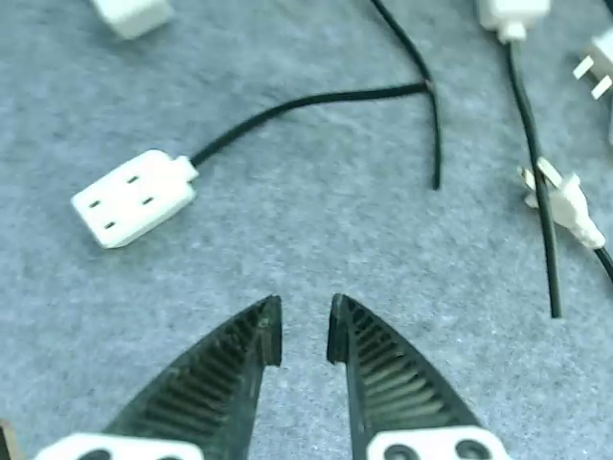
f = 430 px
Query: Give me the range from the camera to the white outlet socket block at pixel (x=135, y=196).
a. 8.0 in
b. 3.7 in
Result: a
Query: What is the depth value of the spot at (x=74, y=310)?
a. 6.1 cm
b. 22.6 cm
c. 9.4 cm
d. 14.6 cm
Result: b
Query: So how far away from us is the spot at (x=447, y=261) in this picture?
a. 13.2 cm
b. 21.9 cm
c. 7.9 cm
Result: b
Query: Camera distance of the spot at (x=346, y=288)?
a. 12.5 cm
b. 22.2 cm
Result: b
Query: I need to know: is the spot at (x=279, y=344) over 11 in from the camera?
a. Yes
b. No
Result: b
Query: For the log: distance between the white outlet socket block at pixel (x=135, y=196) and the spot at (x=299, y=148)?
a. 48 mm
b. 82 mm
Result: b
